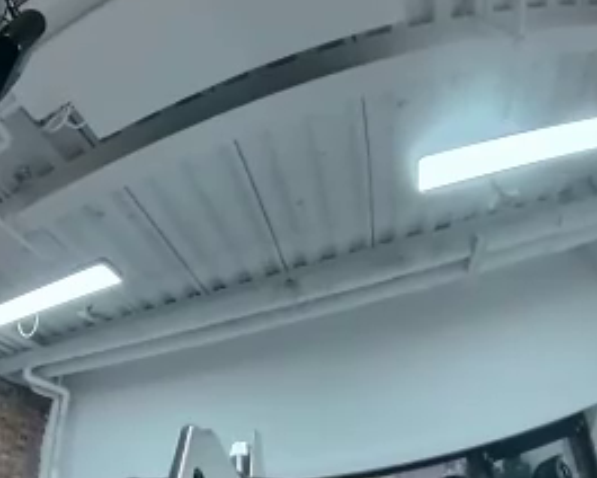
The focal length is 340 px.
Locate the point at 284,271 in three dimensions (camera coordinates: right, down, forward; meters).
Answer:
(-0.104, 0.261, 2.754)

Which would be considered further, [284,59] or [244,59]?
[284,59]

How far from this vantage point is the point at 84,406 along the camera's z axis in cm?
246.7

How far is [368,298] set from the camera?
228.3 cm

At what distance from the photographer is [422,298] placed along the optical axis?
2714 millimetres

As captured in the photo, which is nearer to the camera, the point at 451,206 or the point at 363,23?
the point at 363,23

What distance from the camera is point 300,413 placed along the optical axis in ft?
7.535

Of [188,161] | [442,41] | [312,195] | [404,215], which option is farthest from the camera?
[404,215]

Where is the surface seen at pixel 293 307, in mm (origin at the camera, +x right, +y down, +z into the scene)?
(-22, 465, 2300)

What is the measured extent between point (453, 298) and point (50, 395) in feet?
11.635

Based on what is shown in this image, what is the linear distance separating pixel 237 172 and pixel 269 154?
0.212 m

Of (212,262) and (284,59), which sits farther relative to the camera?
(212,262)

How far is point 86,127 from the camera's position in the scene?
1.502m

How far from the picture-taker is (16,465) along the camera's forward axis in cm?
182.3

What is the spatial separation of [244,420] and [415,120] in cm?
232.6

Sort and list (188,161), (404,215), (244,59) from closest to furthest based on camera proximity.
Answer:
(244,59), (188,161), (404,215)

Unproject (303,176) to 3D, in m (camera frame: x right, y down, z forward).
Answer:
(0.033, -0.379, 2.116)

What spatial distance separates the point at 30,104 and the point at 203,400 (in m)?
2.356

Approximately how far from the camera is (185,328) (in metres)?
2.162

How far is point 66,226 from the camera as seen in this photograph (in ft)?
6.234

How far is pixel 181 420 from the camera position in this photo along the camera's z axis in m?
2.351

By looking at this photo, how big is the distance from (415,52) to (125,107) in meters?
1.239

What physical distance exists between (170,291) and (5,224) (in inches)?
57.75
